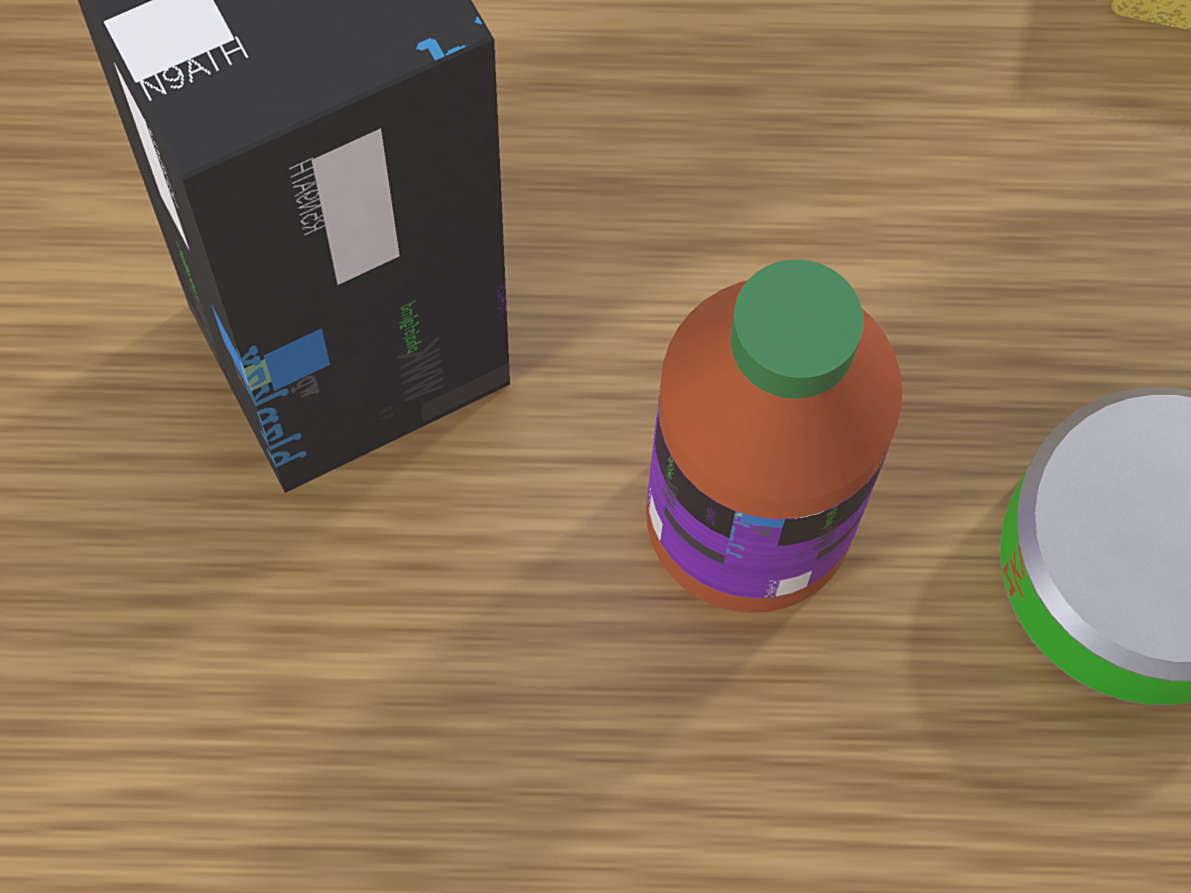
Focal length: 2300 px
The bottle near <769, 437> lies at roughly 549 mm from the camera.
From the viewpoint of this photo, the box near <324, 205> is 518 mm away.
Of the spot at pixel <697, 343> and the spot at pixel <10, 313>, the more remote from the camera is the spot at pixel <10, 313>.
